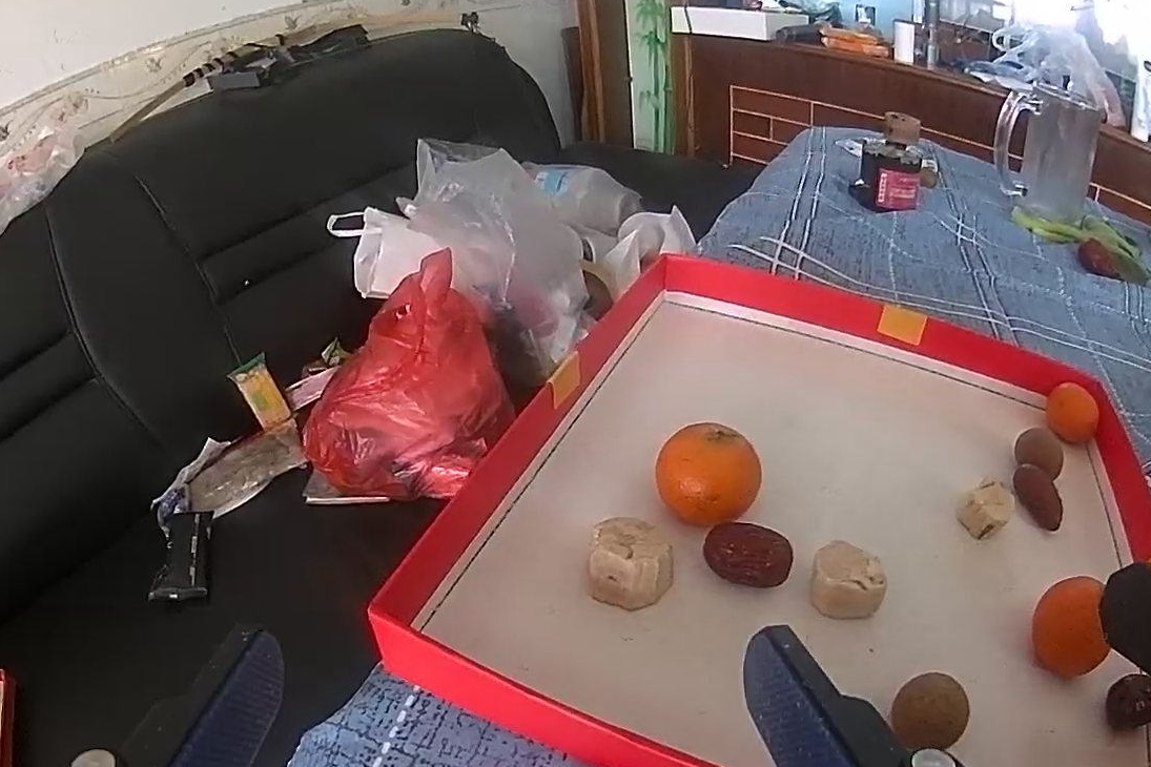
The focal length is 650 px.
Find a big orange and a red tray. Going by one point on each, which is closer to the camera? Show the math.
Big orange: at (708, 475), depth ~ 19.2 cm
Red tray: at (872, 413), depth ~ 25.4 cm
Compare the depths: 19.2 < 25.4
Closer: big orange
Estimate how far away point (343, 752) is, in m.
0.181
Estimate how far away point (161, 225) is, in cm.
76.1
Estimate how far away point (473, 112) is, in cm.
111.5
